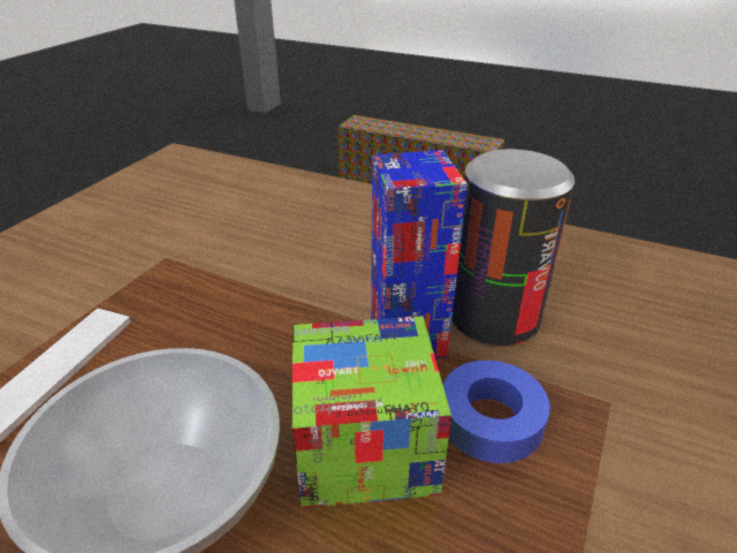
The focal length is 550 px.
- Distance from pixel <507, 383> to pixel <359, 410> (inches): 4.6 inches
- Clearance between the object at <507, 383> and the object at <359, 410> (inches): 0.4 inches
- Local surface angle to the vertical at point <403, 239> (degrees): 0 deg
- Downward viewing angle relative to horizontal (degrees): 36 deg
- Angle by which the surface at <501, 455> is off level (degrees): 90 deg
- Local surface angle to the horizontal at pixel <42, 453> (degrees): 62 deg
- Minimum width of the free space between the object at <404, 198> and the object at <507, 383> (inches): 1.0 inches
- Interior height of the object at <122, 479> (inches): 1.6 inches
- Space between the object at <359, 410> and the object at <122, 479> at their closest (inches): 0.3 inches
